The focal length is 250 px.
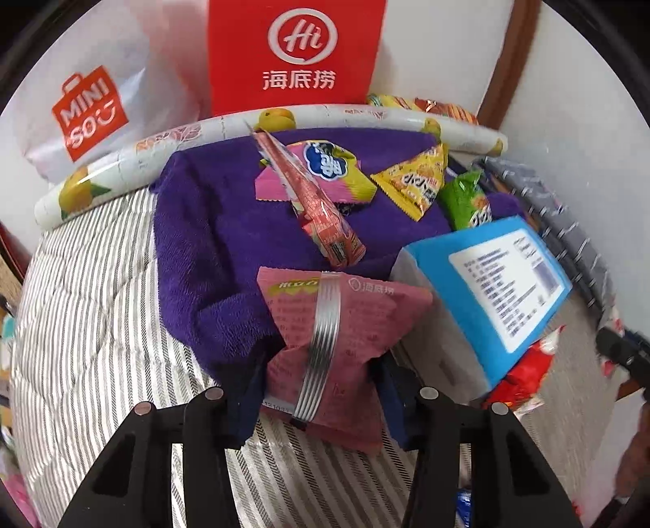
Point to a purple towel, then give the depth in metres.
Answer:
(211, 252), 0.154 metres

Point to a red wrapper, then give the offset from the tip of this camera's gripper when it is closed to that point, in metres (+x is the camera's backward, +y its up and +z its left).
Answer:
(524, 373), offset (0.039, -0.013, -0.107)

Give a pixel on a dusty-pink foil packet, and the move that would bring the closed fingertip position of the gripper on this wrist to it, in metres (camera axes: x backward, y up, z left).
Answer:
(345, 325), offset (0.034, 0.018, -0.010)

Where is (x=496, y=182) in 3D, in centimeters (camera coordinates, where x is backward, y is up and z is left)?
(-30.9, 16.1, -28.6)

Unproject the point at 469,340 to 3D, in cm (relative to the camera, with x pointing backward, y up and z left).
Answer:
(-9.8, -2.7, -6.8)

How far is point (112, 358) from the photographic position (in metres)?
0.122

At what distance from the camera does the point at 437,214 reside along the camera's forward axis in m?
0.229

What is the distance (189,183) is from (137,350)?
5.25 inches

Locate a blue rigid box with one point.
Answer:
(487,284)

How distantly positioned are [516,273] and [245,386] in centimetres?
16.2

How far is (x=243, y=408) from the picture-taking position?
0.072 m

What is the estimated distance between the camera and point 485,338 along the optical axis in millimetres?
98

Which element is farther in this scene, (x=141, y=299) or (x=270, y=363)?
(x=141, y=299)

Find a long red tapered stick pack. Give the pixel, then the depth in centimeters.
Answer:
(321,211), 15.0 centimeters

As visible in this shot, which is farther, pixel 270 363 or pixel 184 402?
pixel 184 402

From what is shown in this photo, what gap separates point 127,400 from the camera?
109 millimetres

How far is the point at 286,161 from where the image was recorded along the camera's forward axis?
12.5 centimetres

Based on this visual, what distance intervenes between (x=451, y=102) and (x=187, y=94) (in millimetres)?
593

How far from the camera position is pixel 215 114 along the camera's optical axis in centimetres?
24.3

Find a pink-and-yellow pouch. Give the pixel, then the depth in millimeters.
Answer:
(325, 171), 169 millimeters

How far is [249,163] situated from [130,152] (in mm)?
138

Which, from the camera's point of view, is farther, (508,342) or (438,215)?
(438,215)

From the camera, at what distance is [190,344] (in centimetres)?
10.6
